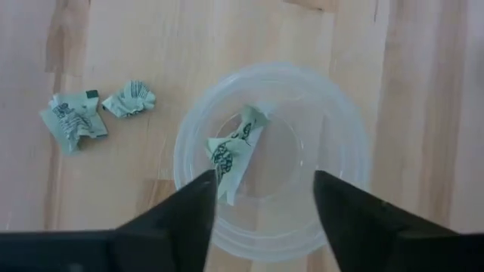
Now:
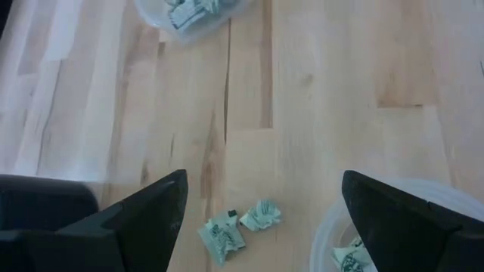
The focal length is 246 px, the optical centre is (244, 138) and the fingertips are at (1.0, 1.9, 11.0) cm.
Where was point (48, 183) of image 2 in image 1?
out of view
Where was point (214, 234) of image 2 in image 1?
[60, 115]
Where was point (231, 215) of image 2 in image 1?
[90, 96]
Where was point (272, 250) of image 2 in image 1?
[141, 139]
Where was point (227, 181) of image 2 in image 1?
[87, 56]
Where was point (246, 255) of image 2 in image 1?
[107, 144]
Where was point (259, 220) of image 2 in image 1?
[127, 102]
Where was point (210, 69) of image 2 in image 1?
out of view
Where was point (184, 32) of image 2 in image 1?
out of view
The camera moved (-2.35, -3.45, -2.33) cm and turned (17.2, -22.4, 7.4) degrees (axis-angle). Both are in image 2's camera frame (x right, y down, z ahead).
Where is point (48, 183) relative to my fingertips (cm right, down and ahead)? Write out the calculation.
Same point in image 1: out of view, so can't triangulate
Depth ≈ 24.7 cm
Right of the camera ≈ -20.0 cm
Down from the camera ≈ 4.6 cm
From the fingertips = (right, down, depth) - fingertips = (-20.0, 4.6, 24.7) - (1.0, 1.9, 11.0) = (-21.0, 2.7, 13.7) cm
Between the fingers? no
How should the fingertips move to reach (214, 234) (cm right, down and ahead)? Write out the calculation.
Same point in image 1: (60, 115)
Lens distortion: small
With the camera's turn undone = (60, 115) rotated by (-17.2, 22.4, -7.4) degrees = (181, 203)
Shift in x = 181 - 214 = -33 px
Pixels from centre = 181 - 244 = -63 px
Depth = (focal length · move right - pixels from centre · move ahead) / shift = (246 · (-2.35) - (-63) · (-2.33)) / (-33) = (-578.1 - 146.79) / (-33) = -724.89 / (-33) = 22.0 cm
Right of the camera = (x - centre x) · depth / focal length = (214 - 244) · 22.0 / 246 = -2.7 cm
Down from the camera = (y - centre y) · depth / focal length = (234 - 138) · 22.0 / 246 = 8.6 cm
From the fingertips = (right, down, depth) - fingertips = (-2.7, 8.6, 22.0) - (1.0, 1.9, 11.0) = (-3.7, 6.7, 11.0) cm
Between the fingers? no
